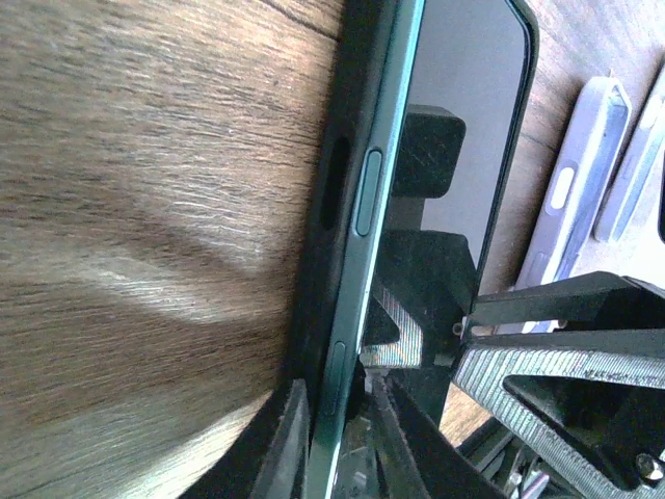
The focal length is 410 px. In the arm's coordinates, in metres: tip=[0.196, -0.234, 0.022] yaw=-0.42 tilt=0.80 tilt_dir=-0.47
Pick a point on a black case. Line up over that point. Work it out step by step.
Black case: pixel (333, 197)
Going straight down, the gripper lands at: (339, 401)
Offset right in the picture ~ 0.008 m
Offset up in the picture ~ 0.045 m
Picture right, in the arm's axes = (cos(yaw), sin(yaw)) = (cos(-0.42), sin(-0.42)) = (0.913, -0.408)
Picture up, in the arm's axes = (-sin(yaw), cos(yaw)) = (0.408, 0.913)
Move = offset right * picture right + offset up * picture up = 0.008 * (0.913, -0.408) + 0.045 * (0.408, 0.913) = (0.026, 0.038) m
Goal = tip + move = (0.196, -0.234) + (0.026, 0.038) = (0.222, -0.196) m
Distance to move = sqrt(0.026**2 + 0.038**2) = 0.046 m
Lined up before the move (within 0.02 m)? 0.046 >= 0.02, so no
